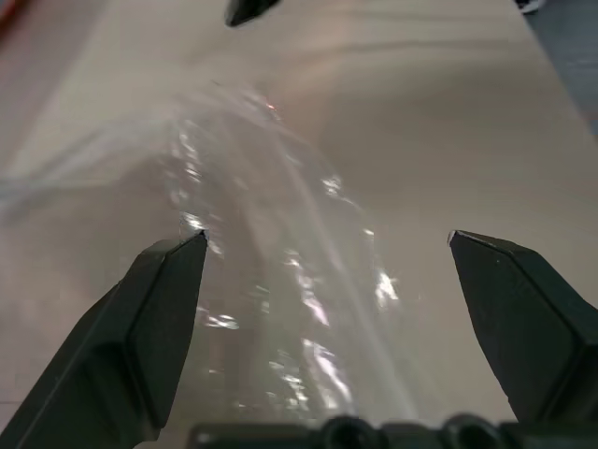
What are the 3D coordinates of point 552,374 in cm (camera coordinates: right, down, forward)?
(4.5, 2.7, 6.4)

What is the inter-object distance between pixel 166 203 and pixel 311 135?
93 millimetres

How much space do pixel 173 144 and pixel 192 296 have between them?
0.516 feet

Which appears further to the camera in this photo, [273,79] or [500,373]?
[273,79]

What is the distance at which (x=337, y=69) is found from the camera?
256 mm

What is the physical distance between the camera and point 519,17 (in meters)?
0.263

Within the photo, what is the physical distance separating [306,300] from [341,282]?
0.018 meters

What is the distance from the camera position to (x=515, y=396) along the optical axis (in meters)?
0.073

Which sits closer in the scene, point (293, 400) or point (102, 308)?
point (102, 308)

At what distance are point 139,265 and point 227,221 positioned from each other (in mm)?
120

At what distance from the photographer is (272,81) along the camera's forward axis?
25.2 cm

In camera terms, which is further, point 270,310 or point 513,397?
point 270,310

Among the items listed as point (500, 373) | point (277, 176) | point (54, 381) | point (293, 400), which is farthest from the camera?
point (277, 176)

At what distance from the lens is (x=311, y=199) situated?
0.647 feet

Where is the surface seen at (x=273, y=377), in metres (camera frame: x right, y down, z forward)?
(-0.010, 0.064, 0.152)

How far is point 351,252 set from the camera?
0.179m

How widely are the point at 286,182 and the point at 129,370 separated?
6.01 inches

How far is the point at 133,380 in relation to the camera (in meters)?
0.062

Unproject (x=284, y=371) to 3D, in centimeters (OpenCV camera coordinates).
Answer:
(-0.6, 6.2, 15.3)

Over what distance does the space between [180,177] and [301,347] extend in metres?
0.117

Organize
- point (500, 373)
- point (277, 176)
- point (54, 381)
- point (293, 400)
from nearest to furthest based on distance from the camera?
1. point (54, 381)
2. point (500, 373)
3. point (293, 400)
4. point (277, 176)

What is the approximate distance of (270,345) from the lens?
159 millimetres

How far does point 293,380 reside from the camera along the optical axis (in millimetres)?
151
